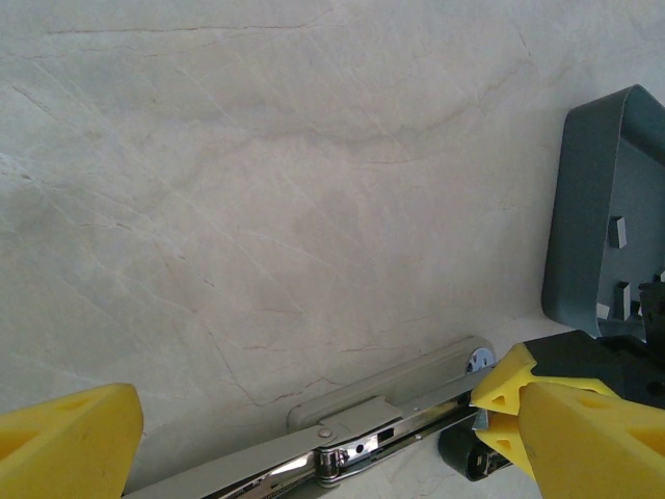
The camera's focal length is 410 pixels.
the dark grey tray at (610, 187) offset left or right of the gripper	Right by 19.5 centimetres
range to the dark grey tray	27.8 centimetres
